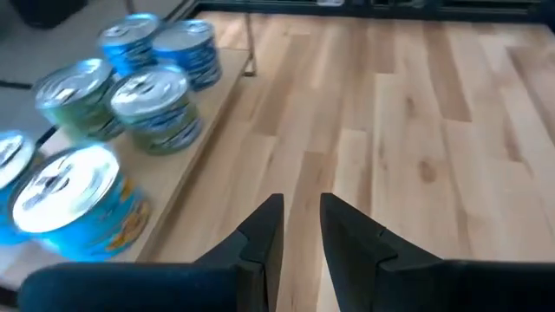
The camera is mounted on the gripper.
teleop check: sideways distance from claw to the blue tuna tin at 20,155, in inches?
left: 9.3 in
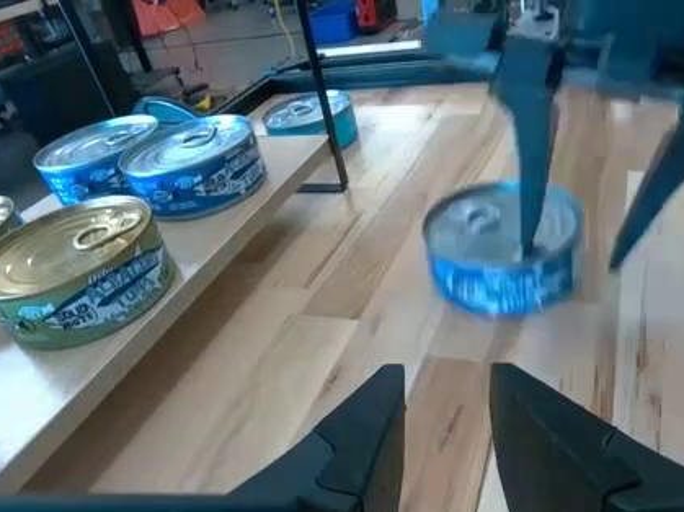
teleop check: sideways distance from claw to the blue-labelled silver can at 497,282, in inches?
right: 1.4 in
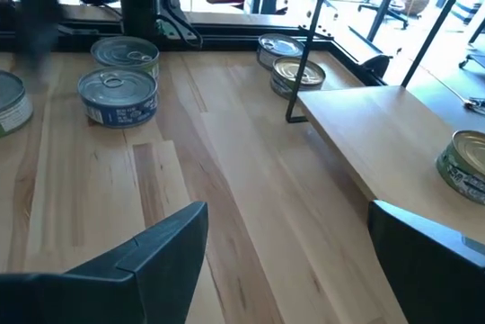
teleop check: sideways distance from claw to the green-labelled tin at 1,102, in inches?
left: 10.8 in
